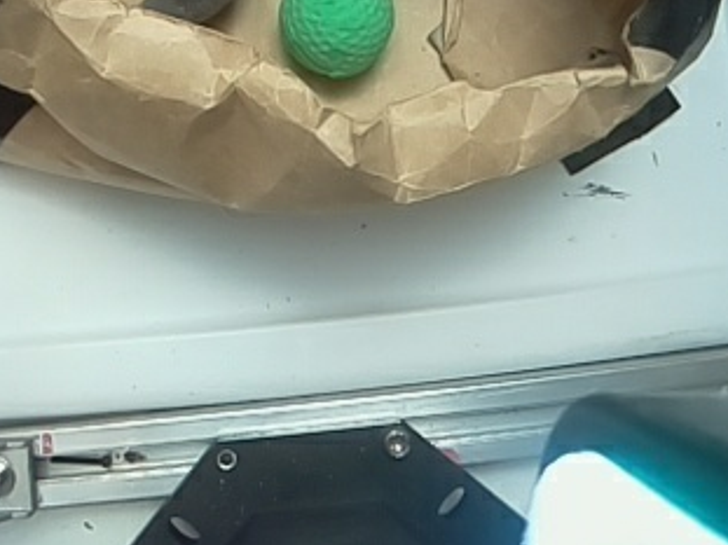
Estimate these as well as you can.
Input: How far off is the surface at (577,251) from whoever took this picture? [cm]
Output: Approximately 31.6 cm.
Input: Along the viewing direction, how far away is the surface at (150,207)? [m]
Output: Approximately 0.284 m.
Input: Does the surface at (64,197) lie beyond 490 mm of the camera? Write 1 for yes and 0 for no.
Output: 0
